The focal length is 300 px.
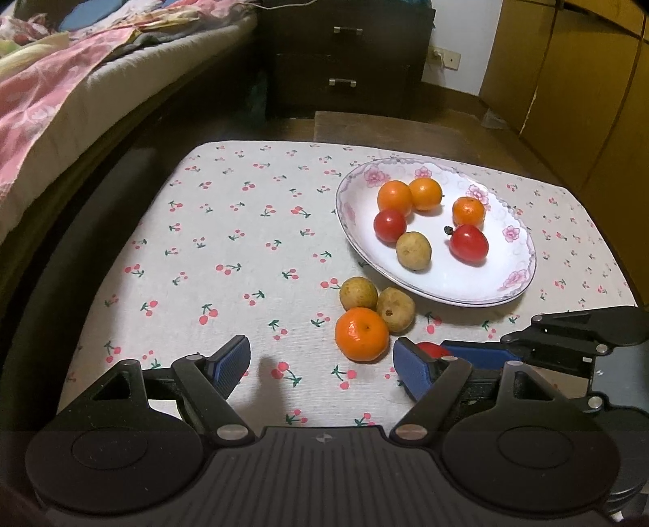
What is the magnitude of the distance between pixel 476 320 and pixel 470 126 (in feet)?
4.338

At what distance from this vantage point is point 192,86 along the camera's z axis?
0.385 meters

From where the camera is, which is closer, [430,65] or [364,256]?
[364,256]

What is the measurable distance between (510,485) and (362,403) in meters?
0.139

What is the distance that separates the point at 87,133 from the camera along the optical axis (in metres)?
0.181

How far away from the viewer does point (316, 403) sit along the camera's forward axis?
0.552ft

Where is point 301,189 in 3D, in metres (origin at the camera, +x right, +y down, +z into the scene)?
(-0.022, -0.083, 0.297)

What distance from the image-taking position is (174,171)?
31.0cm

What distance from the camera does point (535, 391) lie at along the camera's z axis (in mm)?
68

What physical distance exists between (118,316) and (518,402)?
0.774 feet

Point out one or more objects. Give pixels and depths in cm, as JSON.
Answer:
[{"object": "cherry-print cloth", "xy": [227, 251], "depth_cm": 23.6}, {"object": "white floral plate", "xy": [515, 279], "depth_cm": 21.0}, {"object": "dark drawer chest", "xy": [344, 60], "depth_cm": 82.4}]

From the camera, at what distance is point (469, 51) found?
3.350 feet

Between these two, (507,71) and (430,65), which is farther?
(430,65)

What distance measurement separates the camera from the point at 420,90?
3.963 ft

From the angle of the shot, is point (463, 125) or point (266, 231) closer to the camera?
point (266, 231)

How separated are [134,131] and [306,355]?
29.7cm

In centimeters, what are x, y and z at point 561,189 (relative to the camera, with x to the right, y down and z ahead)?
(38.8, -13.6, 36.7)

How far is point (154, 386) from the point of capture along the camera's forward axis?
0.267ft
